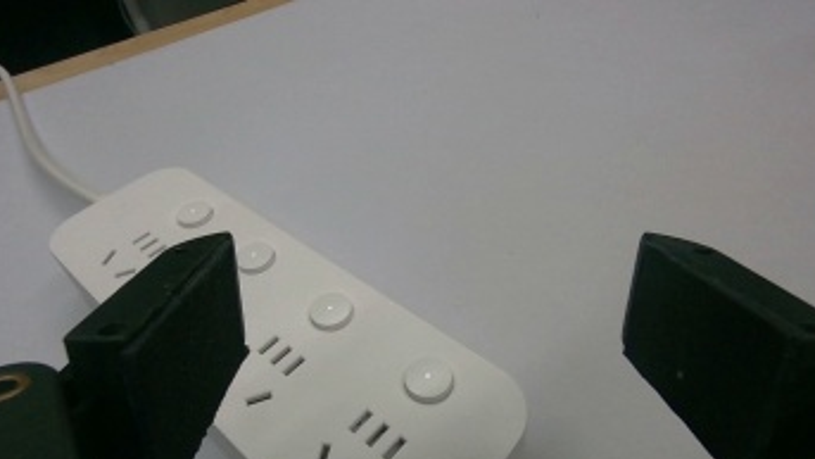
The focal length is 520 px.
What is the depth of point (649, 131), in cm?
28.3
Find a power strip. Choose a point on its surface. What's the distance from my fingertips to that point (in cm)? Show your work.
Where the fingertips would meet: at (445, 294), depth ≈ 11.2 cm
Power strip: at (369, 422), depth ≈ 14.9 cm
Forward = object depth - fingertip depth = 14.9 - 11.2 = 3.7 cm
Right of the fingertips ≈ -1.9 cm
Down from the fingertips ≈ 3.7 cm
Distance = √(forward² + right² + down²) = √(3.7² + (-1.9)² + 3.7²) = 5.6 cm
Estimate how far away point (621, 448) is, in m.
0.17
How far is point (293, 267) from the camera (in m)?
0.20
